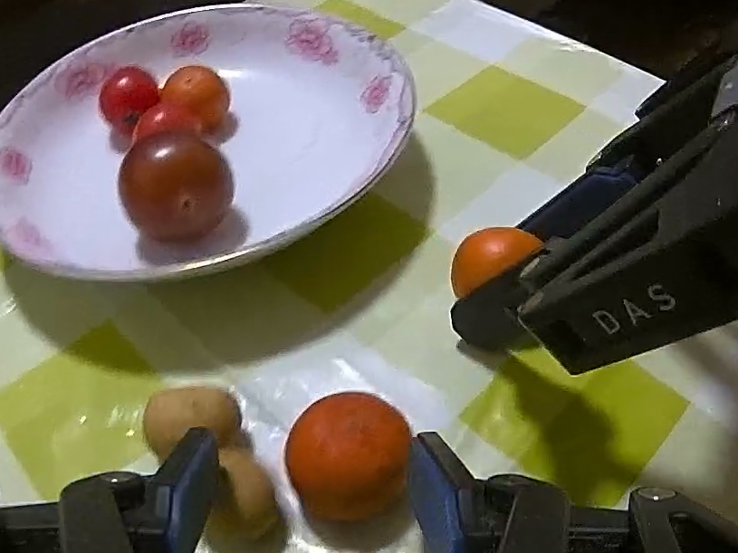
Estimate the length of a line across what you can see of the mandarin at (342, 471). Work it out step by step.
True span ≈ 3.4 cm
Edges: (334, 522), (356, 392)
Span in the image = sqrt((356 - 334)^2 + (522 - 392)^2) = 132 px
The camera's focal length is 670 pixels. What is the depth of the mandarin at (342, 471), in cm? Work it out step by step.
Distance from the camera = focal length * true span / span in the image = 670 * 3.4 / 132 = 17.3 cm
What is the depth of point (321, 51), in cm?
30.3
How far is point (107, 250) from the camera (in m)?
0.247
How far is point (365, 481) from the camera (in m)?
0.162
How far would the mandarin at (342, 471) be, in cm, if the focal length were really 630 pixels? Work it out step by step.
Distance from the camera = focal length * true span / span in the image = 630 * 3.4 / 132 = 16.2 cm
